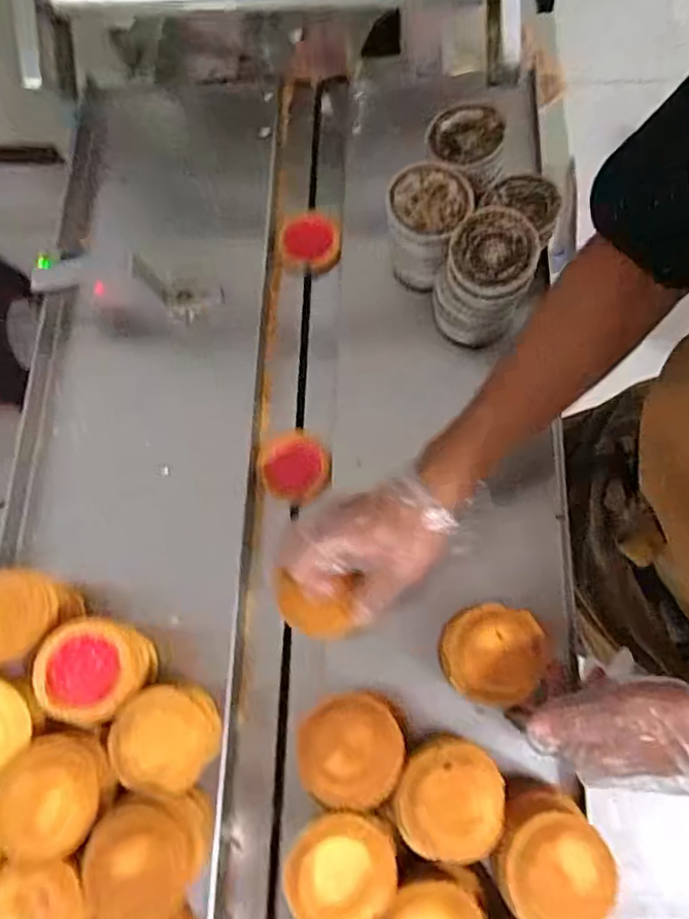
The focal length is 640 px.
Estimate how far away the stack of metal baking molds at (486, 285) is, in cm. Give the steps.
Endpoints: (511, 208), (460, 346)
Physical size ≈ 13.6 cm
Size in the image = √((511 − 460)² + (346 − 208)²) = 147 px
Distance from the camera = focal length × physical size / size in the image = 640 × 13.6 / 147 = 59.2 cm
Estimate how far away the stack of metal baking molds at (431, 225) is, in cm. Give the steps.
Endpoints: (428, 160), (428, 292)
Physical size ≈ 12.4 cm
Size in the image = 292 − 160 = 132 px
Distance from the camera = focal length × physical size / size in the image = 640 × 12.4 / 132 = 60.1 cm
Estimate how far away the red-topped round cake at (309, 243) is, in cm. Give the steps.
Endpoints: (278, 243), (341, 243)
Physical size ≈ 6.8 cm
Size in the image = 341 − 278 = 63 px
Distance from the camera = focal length × physical size / size in the image = 640 × 6.8 / 63 = 69.1 cm
